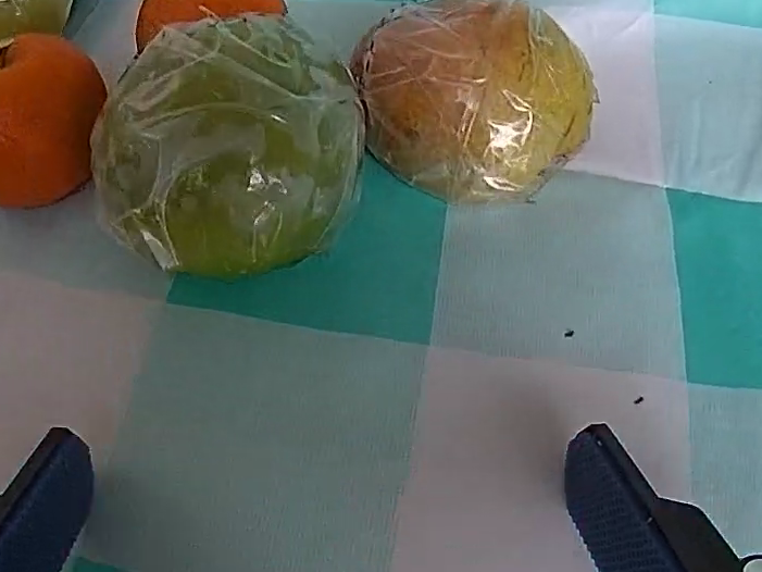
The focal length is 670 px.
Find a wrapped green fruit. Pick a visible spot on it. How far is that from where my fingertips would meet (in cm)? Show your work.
Where the fingertips would meet: pixel (333, 445), depth ≈ 12.9 cm
Wrapped green fruit: pixel (228, 164), depth ≈ 12.0 cm
Ahead = object depth - fingertip depth = 12.0 - 12.9 = -0.9 cm
Right of the fingertips ≈ -1.9 cm
Down from the fingertips ≈ -5.4 cm
Total distance = √(ahead² + right² + down²) = √((-0.9)² + (-1.9)² + (-5.4)²) = 5.8 cm
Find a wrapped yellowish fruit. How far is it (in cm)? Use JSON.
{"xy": [482, 97], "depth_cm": 14.2}
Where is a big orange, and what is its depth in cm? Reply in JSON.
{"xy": [20, 117], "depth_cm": 13.8}
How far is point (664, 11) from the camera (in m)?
0.172
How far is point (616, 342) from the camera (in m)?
0.134
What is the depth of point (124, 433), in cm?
12.6
